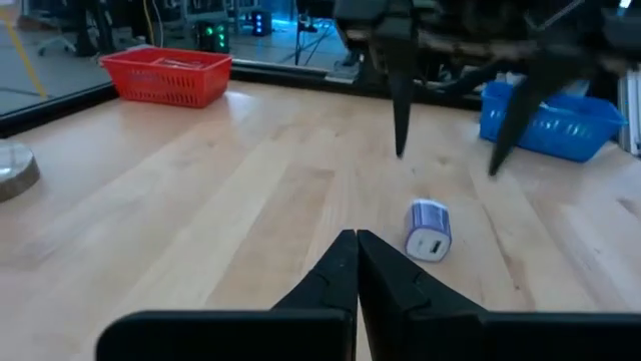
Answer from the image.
the block seen at (x=429, y=231) depth from viewpoint	21.9 centimeters
how much farther the surface at (x=264, y=135) is than the surface at (x=492, y=276)	17.5 centimeters
the surface at (x=338, y=200) depth (from camera)	28.8 centimeters
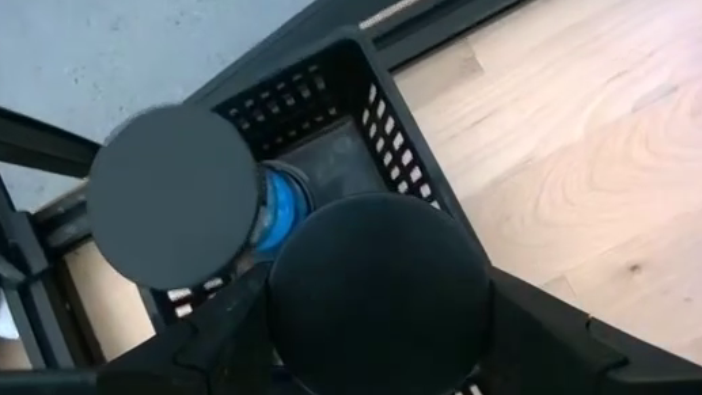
the tray seen at (x=325, y=87) depth from viewpoint	17.8 centimeters
how much farther the surface at (x=269, y=3) is than the surface at (x=319, y=116)	93.6 centimeters
the surface at (x=25, y=30) depth (from camera)	119.1 centimeters
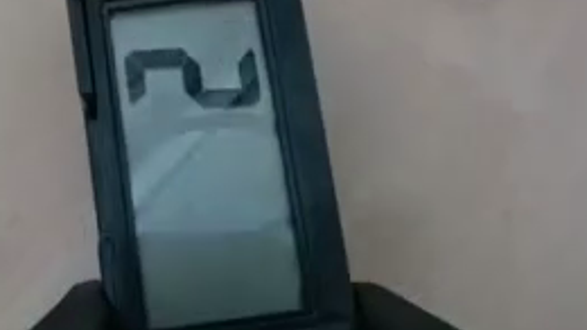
the surface at (x=421, y=139) depth from viewpoint	12.0 centimeters
the surface at (x=290, y=35) depth (from camera)	11.0 centimeters
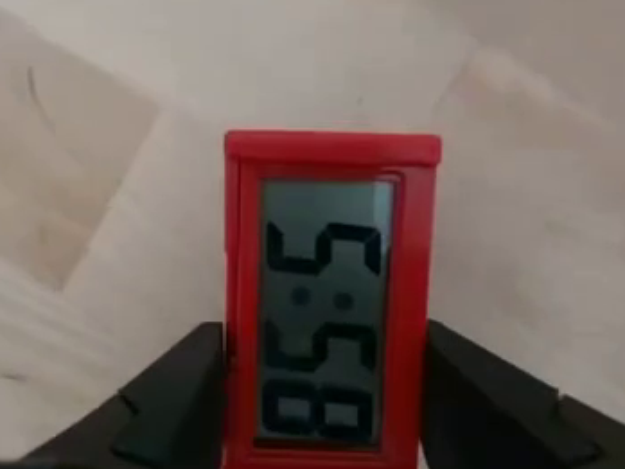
the small red clock seen at (x=331, y=315) depth from viewpoint	9.8 centimeters
the surface at (x=466, y=81) depth (from camera)	13.1 centimeters
